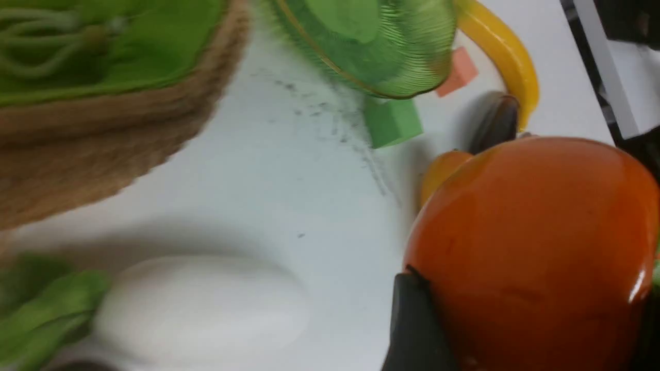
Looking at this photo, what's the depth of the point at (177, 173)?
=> Roughly 29.7 cm from the viewpoint.
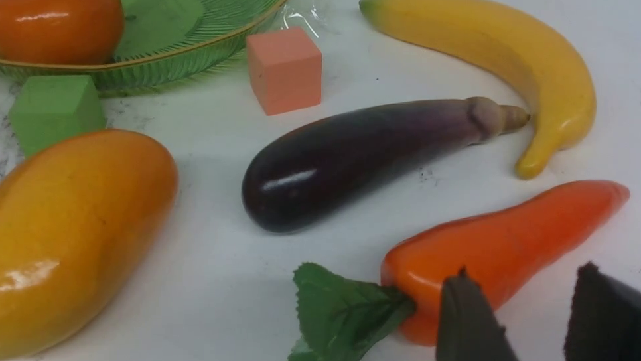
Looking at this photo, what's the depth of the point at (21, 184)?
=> Roughly 23.6 cm from the viewpoint.
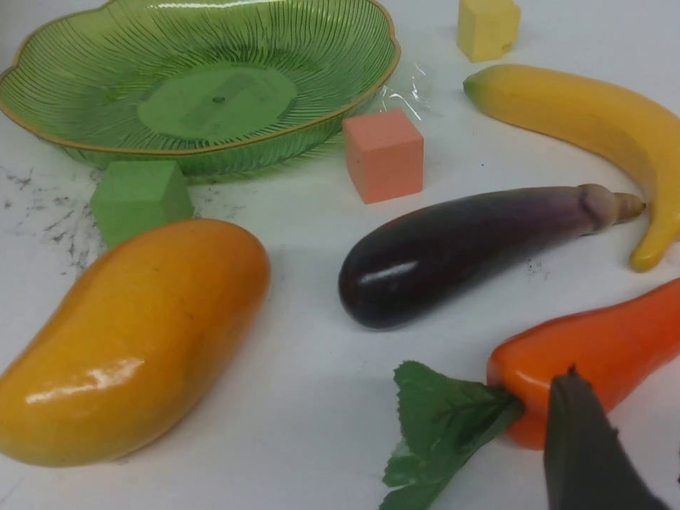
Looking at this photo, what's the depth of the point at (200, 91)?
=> Roughly 46.5 cm from the viewpoint.
